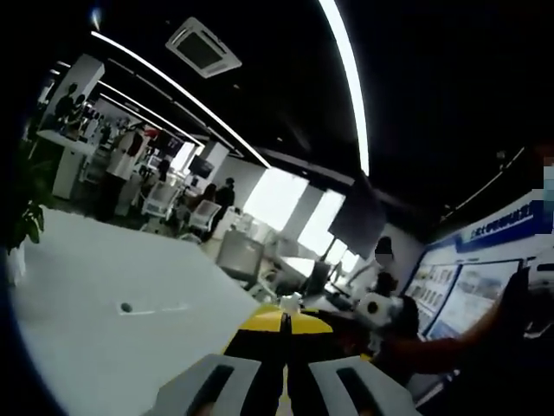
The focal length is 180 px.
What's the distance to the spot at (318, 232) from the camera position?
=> 4.87 metres
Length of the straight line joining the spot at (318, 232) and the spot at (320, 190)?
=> 1.24 metres
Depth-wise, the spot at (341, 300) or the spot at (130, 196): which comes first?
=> The spot at (341, 300)
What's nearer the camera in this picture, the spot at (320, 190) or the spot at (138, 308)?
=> The spot at (138, 308)
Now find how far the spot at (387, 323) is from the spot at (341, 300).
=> 1.42 metres
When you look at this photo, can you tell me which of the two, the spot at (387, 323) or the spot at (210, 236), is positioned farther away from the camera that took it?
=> The spot at (210, 236)
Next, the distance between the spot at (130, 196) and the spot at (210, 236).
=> 1.94 metres
